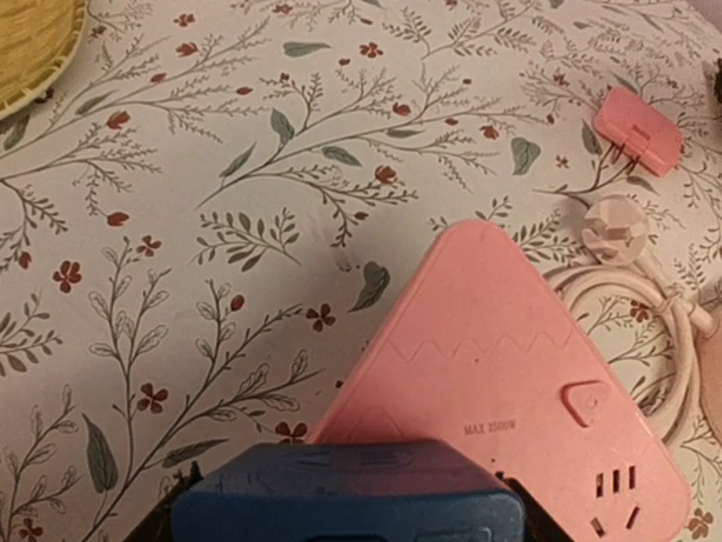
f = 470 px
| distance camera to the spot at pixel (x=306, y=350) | 20.1 centimeters |
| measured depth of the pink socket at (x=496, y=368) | 13.0 centimeters |
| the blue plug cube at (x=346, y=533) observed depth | 6.5 centimeters |
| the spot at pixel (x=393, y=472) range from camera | 8.5 centimeters |
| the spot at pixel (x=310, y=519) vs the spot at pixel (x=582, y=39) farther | the spot at pixel (x=582, y=39) |
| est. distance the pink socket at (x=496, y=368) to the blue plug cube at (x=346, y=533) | 7.8 centimeters |
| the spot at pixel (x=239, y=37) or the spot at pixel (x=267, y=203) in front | the spot at pixel (x=267, y=203) |
